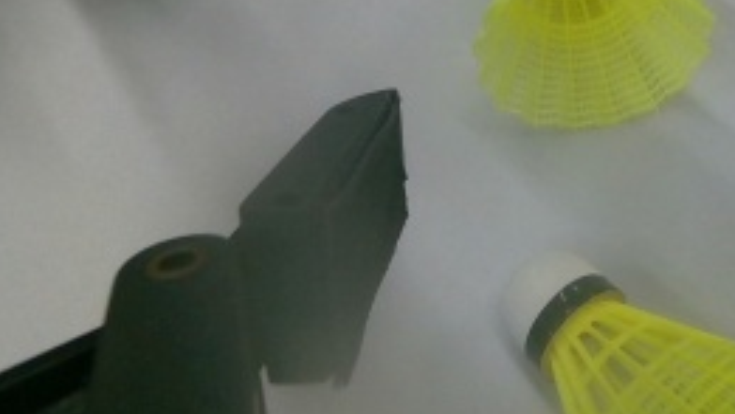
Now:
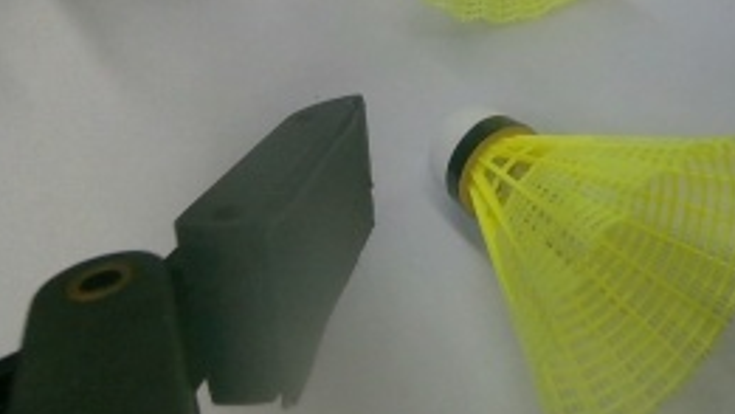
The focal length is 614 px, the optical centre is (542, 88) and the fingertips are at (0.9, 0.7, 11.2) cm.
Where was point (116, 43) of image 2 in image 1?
[160, 101]
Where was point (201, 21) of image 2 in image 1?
[249, 84]
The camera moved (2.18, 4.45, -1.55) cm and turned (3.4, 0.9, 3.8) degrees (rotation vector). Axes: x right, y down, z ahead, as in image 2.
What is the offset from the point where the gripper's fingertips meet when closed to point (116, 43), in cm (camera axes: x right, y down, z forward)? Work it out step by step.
Match in image 1: (160, 101)
Lens distortion: small
Corrected for the turn = (160, 101) rotated by (-3.4, -0.9, -3.8) degrees = (148, 164)
Disparity in y = 164 - 43 = 121 px
Pixels from centre = 164 - 88 = 76 px
Depth = (focal length × move down - pixels from centre × move ahead) / disparity = (614 × 4.45 - 76 × (-1.55)) / 121 = (2732.3 - (-117.8)) / 121 = 2850.1 / 121 = 23.6 cm
Right of the camera = (x - centre x) × depth / focal length = (116 - 542) × 23.6 / 614 = -16.4 cm
Down from the camera = (y - centre y) × depth / focal length = (43 - 88) × 23.6 / 614 = -1.7 cm
From the fingertips = (right, down, depth) - fingertips = (-16.4, -1.7, 23.6) - (0.9, 0.7, 11.2) = (-17.3, -2.4, 12.4) cm
Between the fingers? no
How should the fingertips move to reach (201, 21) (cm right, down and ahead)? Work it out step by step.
Match in image 1: (249, 84)
Lens distortion: small
Corrected for the turn = (249, 84) rotated by (-3.4, -0.9, -3.8) degrees = (238, 141)
Disparity in y = 141 - 21 = 120 px
Pixels from centre = 141 - 88 = 53 px
Depth = (focal length × move down - pixels from centre × move ahead) / disparity = (614 × 4.45 - 53 × (-1.55)) / 120 = (2732.3 - (-82.15)) / 120 = 2814.45 / 120 = 23.5 cm
Right of the camera = (x - centre x) × depth / focal length = (201 - 542) × 23.5 / 614 = -13.1 cm
Down from the camera = (y - centre y) × depth / focal length = (21 - 88) × 23.5 / 614 = -2.6 cm
From the fingertips = (right, down, depth) - fingertips = (-13.1, -2.6, 23.5) - (0.9, 0.7, 11.2) = (-14.0, -3.3, 12.3) cm
Between the fingers? no
